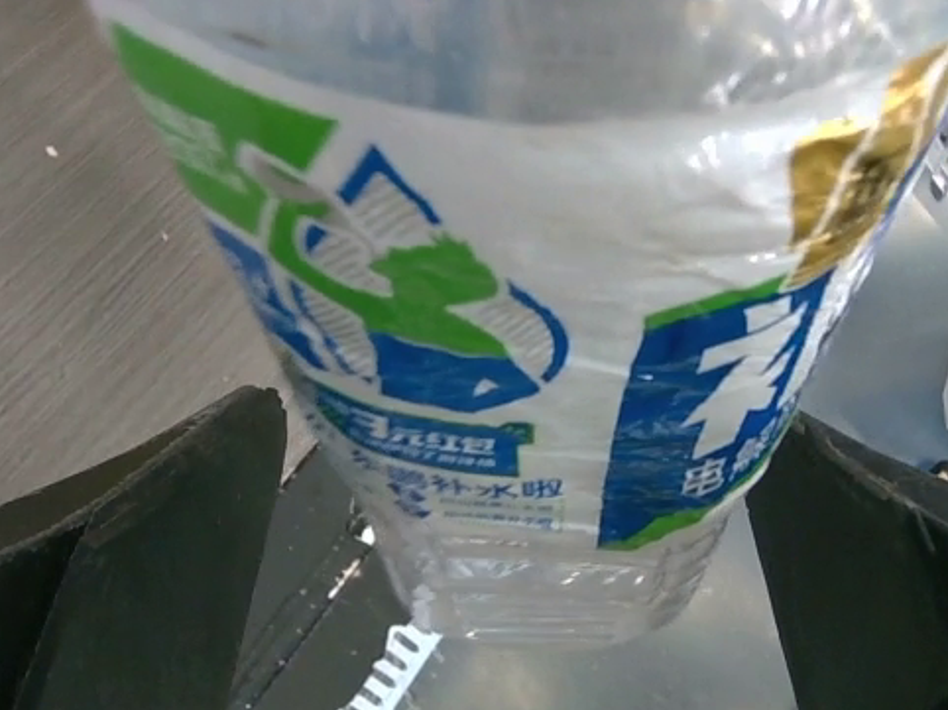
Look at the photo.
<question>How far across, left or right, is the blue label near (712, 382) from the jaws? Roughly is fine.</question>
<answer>2 cm to the right.</answer>
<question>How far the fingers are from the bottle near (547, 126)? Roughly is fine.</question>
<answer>10 cm.</answer>
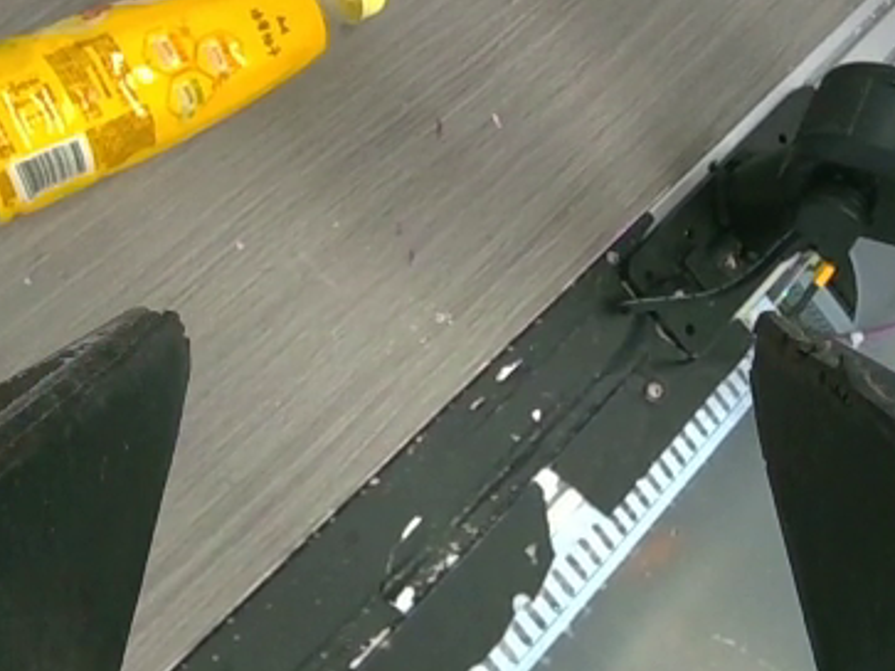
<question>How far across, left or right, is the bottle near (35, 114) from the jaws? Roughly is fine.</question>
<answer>17 cm to the left.</answer>
